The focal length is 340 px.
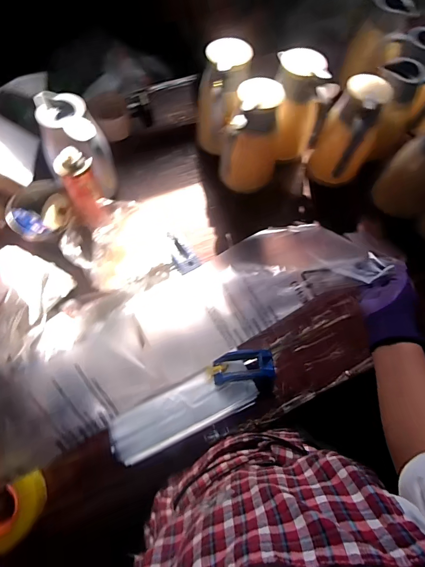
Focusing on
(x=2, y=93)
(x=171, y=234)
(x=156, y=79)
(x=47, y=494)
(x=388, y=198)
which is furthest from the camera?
(x=156, y=79)

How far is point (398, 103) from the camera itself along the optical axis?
32.94 inches

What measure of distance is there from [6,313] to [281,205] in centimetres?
67.6

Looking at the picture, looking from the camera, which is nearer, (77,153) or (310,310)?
(77,153)

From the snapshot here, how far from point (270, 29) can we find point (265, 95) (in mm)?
1041

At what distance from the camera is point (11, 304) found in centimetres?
62.9

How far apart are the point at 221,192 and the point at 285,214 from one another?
0.586 ft

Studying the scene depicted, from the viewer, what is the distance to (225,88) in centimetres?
77.3

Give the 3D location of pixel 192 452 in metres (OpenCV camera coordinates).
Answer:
(-0.050, 0.419, 0.846)

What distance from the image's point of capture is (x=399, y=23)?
927 mm

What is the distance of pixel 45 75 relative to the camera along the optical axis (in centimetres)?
108.3

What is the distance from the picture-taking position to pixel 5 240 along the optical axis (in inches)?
33.52

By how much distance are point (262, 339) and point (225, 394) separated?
14.4cm

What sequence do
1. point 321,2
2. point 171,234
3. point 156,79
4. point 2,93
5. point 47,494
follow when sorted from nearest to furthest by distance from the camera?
point 47,494 → point 171,234 → point 2,93 → point 156,79 → point 321,2

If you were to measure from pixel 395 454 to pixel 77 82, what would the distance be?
2120 millimetres

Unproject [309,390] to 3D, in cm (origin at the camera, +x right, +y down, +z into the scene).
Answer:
(20.9, 22.9, 73.4)

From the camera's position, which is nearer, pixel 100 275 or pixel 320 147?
pixel 100 275

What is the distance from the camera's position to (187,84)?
1.045m

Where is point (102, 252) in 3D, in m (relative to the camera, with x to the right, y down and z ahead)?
(-0.233, -0.066, 0.723)

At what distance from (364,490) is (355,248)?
404 millimetres

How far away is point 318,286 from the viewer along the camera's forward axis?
0.568 meters

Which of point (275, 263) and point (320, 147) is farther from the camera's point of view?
point (320, 147)

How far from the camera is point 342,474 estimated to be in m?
0.329
